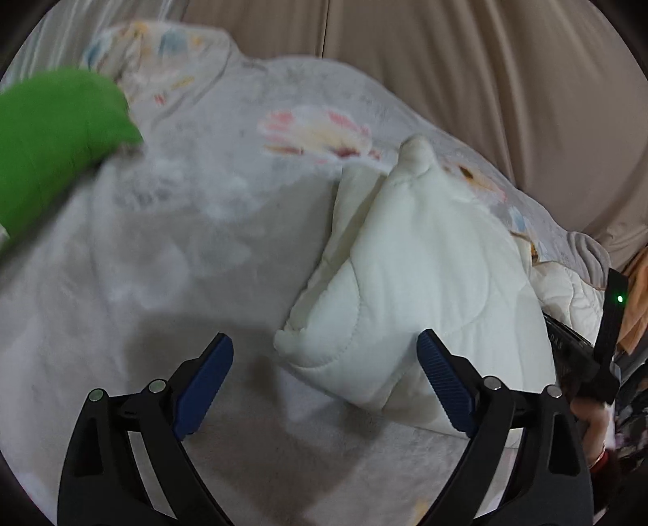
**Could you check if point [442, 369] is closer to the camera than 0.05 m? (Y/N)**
N

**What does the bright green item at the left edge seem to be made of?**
Soft fabric

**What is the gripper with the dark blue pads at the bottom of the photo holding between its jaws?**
Nothing; its jaws are open

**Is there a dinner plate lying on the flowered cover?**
No, there is no dinner plate on the flowered cover.

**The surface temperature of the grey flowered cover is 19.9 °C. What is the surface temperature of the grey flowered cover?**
The surface temperature of the grey flowered cover is 19.9 °C.

